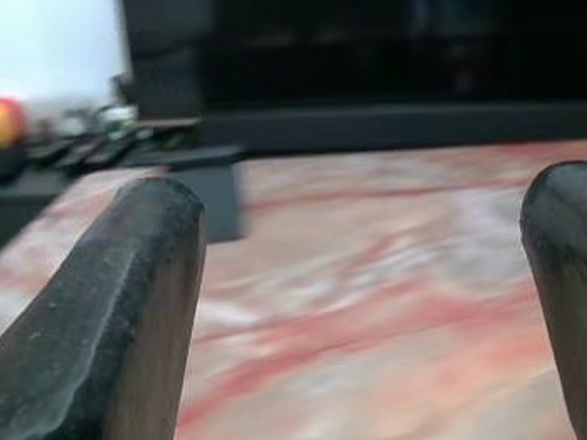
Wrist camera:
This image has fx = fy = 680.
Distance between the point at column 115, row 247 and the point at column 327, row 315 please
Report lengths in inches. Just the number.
15.4
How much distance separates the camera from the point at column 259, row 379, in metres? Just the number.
0.405
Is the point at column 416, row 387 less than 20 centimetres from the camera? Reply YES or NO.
NO
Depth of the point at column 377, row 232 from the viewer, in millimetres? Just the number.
586
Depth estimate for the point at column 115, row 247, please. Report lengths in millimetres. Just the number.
78
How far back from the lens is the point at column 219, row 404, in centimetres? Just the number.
38.6
